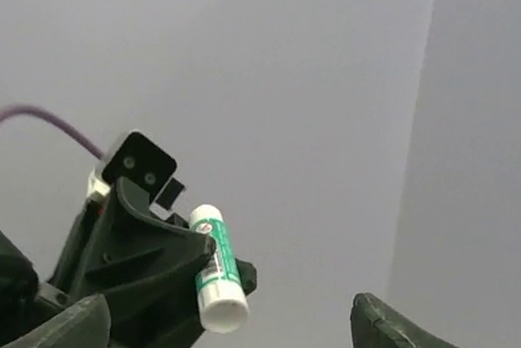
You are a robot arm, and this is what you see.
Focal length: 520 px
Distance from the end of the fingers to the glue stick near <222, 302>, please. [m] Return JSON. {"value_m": 0.059}
